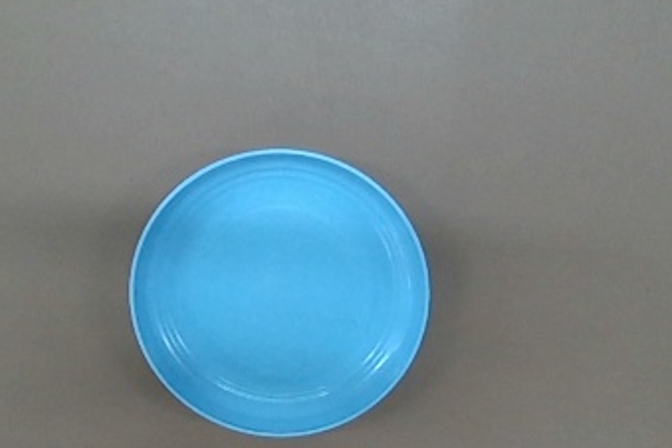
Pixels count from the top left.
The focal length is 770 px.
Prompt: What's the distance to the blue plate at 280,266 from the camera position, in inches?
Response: 20.5 inches

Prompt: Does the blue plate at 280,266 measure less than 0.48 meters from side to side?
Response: Yes

